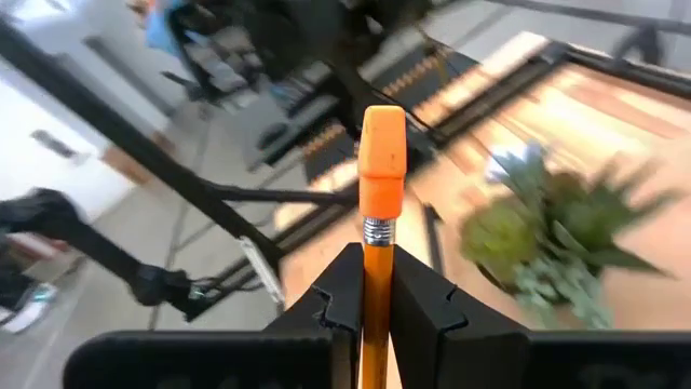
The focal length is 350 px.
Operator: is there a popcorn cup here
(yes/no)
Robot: No.
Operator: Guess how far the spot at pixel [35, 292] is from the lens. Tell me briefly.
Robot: The z-distance from the camera to the spot at pixel [35, 292] is 4.16 m.
